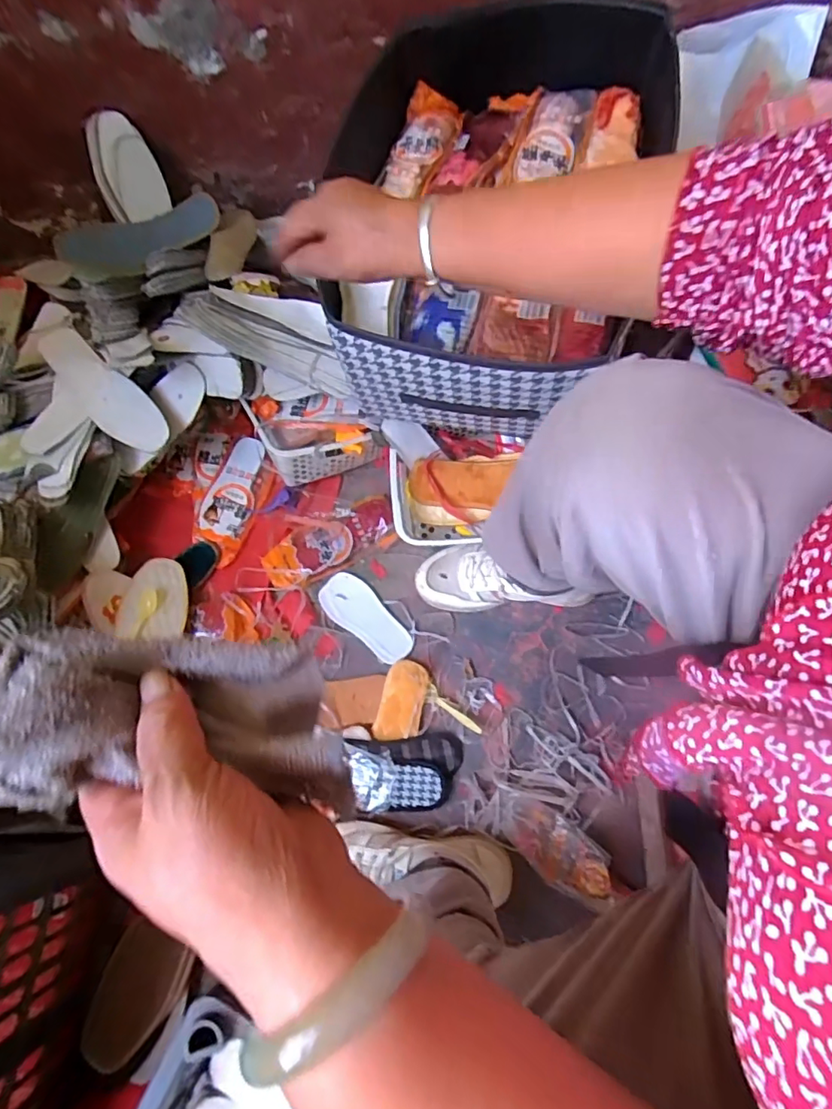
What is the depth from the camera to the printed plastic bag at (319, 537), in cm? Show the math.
Edge pixels: (261, 557), (394, 531)
Real size parallel to the image plane ≈ 19.5 cm
Size in pixels = √((394 - 261)² + (557 - 531)²) = 136 px
Focal length ≈ 550 px
Depth = focal length · real size / size in pixels = 550 · 19.5 / 136 = 78.9 cm
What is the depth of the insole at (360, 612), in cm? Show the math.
Edge pixels: (326, 581), (408, 655)
Real size parallel to the image plane ≈ 15.2 cm
Size in pixels = √((408 - 326)² + (655 - 581)²) = 110 px
Depth = focal length · real size / size in pixels = 550 · 15.2 / 110 = 76.0 cm
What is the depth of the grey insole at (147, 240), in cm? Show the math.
Edge pixels: (57, 258), (220, 215)
Real size parallel to the image plane ≈ 26.5 cm
Size in pixels = √((220 - 57)² + (258 - 215)²) = 169 px
Depth = focal length · real size / size in pixels = 550 · 26.5 / 169 = 86.2 cm
